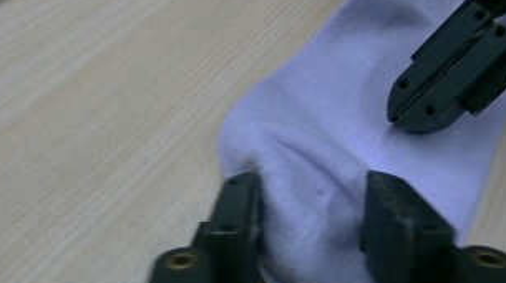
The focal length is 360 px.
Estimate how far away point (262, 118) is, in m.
0.111
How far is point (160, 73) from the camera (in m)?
0.140
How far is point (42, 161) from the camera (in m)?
0.118
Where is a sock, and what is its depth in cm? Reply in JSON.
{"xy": [309, 133], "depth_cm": 10.8}
